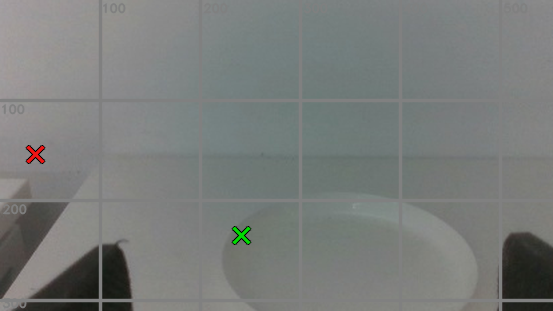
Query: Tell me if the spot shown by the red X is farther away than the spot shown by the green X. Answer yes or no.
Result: yes
